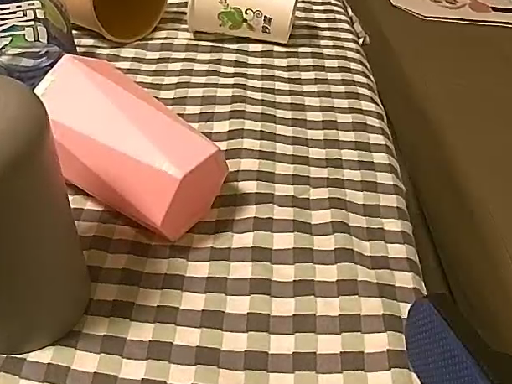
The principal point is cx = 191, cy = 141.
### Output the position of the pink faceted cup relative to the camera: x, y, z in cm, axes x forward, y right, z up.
23.5, -2.7, -0.6

